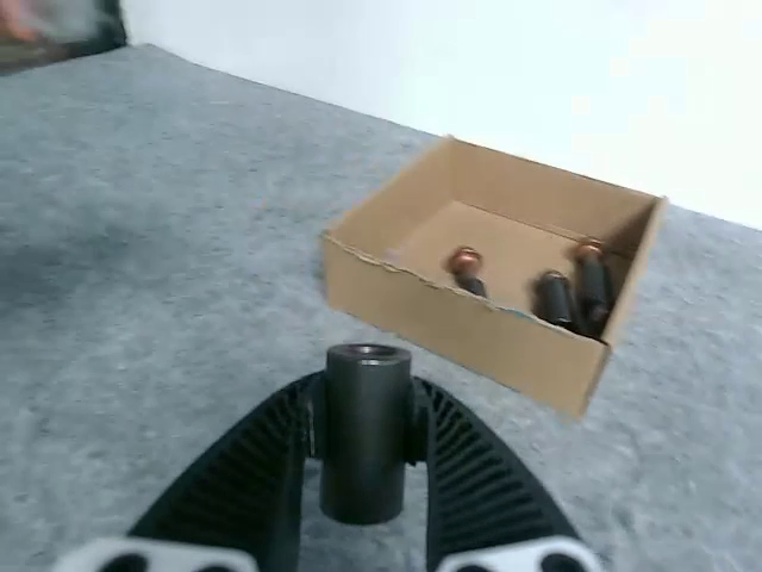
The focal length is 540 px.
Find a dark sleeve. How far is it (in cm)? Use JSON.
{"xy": [363, 423], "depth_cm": 11.5}
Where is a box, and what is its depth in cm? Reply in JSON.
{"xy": [393, 291], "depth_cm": 27.5}
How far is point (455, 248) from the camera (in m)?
0.359
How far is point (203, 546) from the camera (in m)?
0.075
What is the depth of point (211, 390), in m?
0.259
